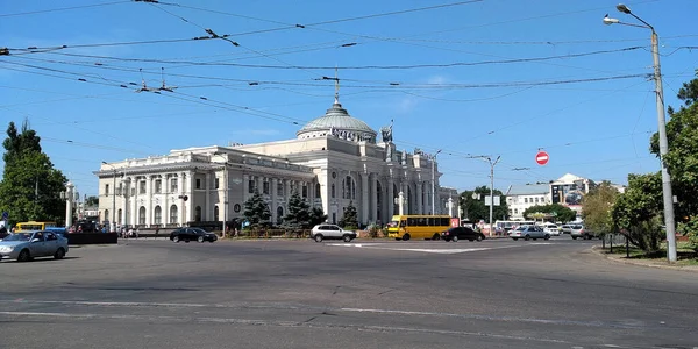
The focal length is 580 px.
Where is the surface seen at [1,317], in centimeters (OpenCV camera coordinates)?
(-591, 243, 990)

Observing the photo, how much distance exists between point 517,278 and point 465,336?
9552mm

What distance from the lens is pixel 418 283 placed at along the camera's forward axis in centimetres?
1587

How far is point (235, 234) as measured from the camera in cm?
6381

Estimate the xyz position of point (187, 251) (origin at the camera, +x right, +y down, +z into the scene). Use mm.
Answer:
(-9469, 4547, 34156)

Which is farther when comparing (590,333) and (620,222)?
(620,222)

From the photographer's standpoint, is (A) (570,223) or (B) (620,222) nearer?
(B) (620,222)

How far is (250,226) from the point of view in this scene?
69750 mm

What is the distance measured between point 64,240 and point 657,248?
99.6 feet

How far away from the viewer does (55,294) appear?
43.7 feet

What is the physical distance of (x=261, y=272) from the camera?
764 inches

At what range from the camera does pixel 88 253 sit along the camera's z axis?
3512 centimetres

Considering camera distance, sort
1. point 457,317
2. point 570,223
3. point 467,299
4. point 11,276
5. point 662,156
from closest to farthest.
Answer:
point 457,317 < point 467,299 < point 11,276 < point 662,156 < point 570,223

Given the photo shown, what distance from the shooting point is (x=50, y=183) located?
74.0 m

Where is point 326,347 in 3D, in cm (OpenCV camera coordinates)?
(-29, 221, 743)

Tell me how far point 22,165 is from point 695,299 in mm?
76516

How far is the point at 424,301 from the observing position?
39.6ft

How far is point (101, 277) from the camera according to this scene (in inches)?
712

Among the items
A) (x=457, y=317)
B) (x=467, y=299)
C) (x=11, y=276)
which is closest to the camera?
(x=457, y=317)

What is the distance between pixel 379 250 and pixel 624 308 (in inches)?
964

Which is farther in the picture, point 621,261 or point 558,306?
point 621,261

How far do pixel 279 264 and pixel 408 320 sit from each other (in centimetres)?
1416

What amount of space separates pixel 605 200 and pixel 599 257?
6.74 metres
